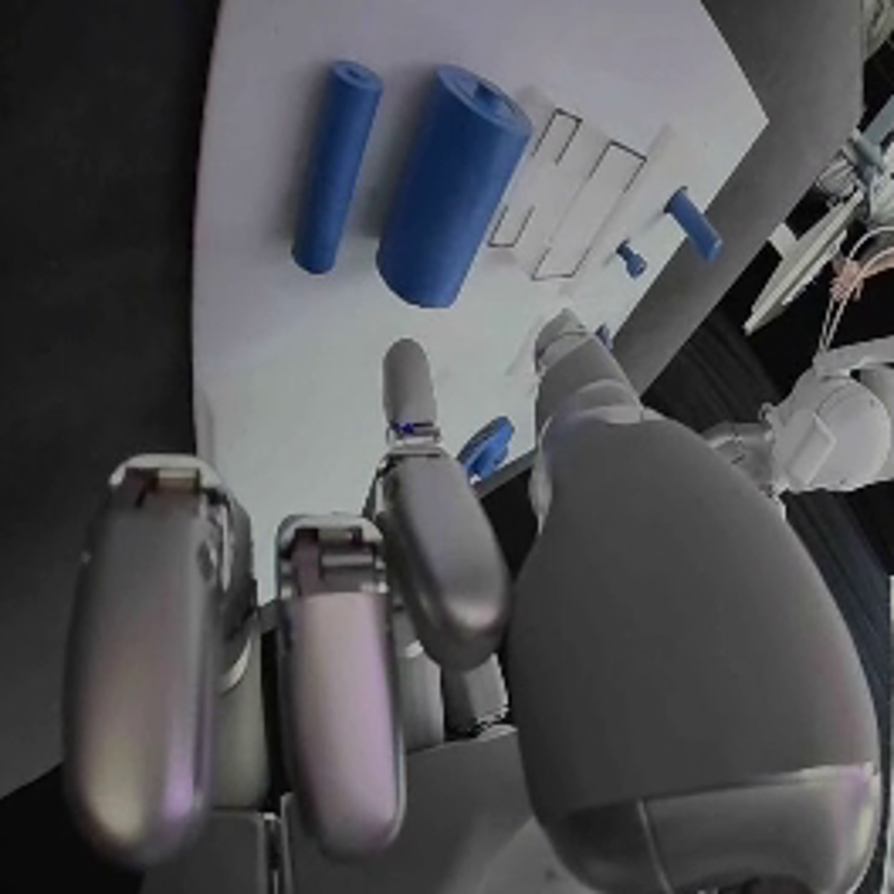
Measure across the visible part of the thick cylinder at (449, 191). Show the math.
Actual size ≈ 2.9 cm
Edges: (407, 173), (494, 212)
Size in pixels = √((494 − 407)² + (212 − 173)²) = 95 px
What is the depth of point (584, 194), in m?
0.193
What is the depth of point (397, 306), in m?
0.193
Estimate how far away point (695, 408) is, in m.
1.676
